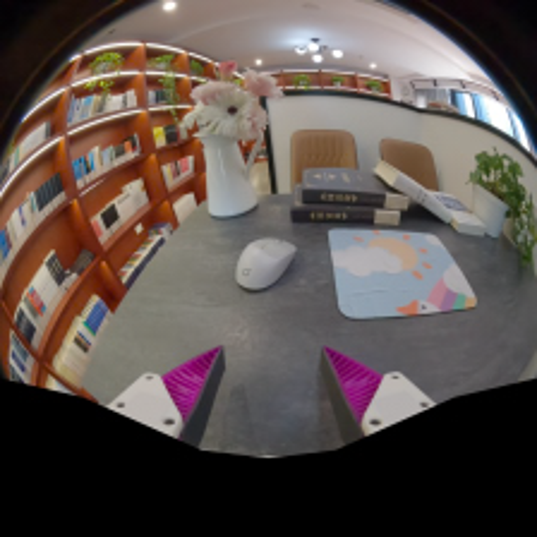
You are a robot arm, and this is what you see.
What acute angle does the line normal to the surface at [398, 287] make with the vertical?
0°
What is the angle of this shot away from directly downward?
50°
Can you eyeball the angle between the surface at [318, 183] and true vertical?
87°
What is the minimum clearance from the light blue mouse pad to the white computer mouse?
5.9 centimeters
